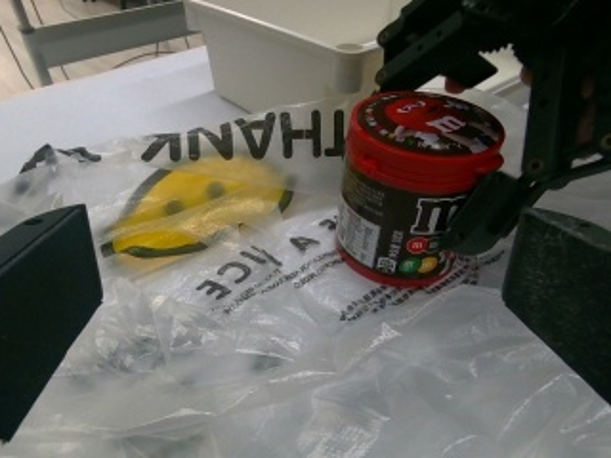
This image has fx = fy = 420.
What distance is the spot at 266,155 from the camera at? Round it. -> Depth: 23 cm.
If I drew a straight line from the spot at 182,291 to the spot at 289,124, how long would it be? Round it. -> Around 11 cm.
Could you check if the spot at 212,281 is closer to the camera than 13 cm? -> nope
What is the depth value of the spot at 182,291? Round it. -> Somewhere near 19 cm.
